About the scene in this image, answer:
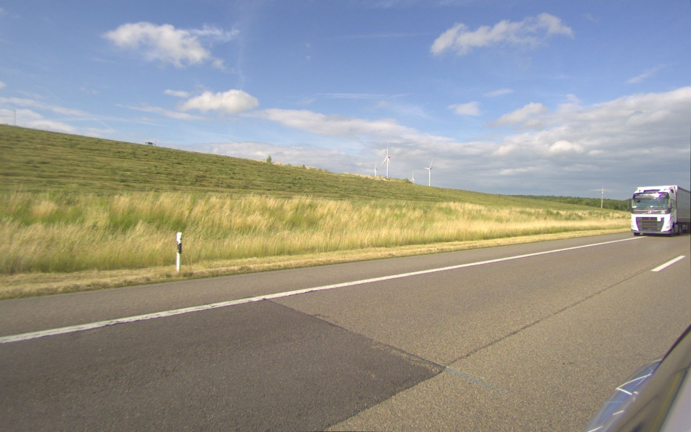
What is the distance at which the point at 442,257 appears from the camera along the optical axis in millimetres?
12597

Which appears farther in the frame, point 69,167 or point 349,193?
point 349,193

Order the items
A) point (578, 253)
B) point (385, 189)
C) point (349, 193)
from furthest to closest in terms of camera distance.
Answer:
1. point (385, 189)
2. point (349, 193)
3. point (578, 253)

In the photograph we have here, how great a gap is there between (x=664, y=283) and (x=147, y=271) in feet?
41.2

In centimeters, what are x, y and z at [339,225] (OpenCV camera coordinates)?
(-9, 81, 2132)

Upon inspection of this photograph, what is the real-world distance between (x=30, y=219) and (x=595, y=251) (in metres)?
23.7

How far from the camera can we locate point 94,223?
1627 centimetres

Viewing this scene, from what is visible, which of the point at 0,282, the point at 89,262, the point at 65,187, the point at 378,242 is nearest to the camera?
the point at 0,282

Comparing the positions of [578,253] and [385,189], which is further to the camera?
[385,189]

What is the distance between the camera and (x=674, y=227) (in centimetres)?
2688

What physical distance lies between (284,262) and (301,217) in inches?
528

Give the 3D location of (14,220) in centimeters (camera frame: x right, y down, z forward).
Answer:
(-1362, 36, 1489)

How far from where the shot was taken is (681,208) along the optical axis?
1115 inches

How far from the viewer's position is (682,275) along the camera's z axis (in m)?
8.91

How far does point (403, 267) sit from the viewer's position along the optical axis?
1029 cm

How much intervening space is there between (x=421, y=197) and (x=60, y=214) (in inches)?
2197

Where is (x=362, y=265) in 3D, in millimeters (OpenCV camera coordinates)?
(649, 1551, 10703)

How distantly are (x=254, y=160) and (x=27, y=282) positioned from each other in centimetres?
7318

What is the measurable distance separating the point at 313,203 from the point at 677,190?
94.1 ft

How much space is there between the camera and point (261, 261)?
11504 mm

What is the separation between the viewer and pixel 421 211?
118ft

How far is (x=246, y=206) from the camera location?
82.6ft

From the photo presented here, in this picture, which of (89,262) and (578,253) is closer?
(89,262)
